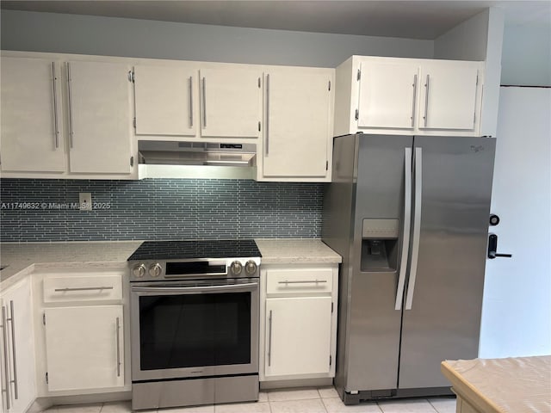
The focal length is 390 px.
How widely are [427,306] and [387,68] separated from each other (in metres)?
1.47

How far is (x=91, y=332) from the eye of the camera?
2258 mm

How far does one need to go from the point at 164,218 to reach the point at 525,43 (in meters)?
2.88

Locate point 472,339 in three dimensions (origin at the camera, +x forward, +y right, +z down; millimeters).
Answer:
(2414, 1233, 834)

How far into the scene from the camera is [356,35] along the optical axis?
291 centimetres

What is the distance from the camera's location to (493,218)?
8.55 feet

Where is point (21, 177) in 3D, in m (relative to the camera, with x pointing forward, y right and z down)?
(2.40, -1.59, -0.18)

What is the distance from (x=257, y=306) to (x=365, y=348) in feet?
2.30

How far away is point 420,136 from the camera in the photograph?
2.21 m

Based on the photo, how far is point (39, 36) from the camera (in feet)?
8.51

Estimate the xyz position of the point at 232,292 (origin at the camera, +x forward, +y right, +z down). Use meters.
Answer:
(2.33, -0.26, 0.52)

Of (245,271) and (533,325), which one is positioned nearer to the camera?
(245,271)

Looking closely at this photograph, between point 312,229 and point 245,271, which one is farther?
point 312,229

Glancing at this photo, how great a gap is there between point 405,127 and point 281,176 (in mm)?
845

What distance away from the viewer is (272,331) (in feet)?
7.97

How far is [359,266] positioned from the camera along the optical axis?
2289 millimetres

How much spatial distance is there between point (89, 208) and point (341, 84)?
1.95m

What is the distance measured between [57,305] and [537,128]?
324 centimetres

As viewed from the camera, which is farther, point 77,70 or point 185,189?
point 185,189

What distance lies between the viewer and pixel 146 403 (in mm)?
2316

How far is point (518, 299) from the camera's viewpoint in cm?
270
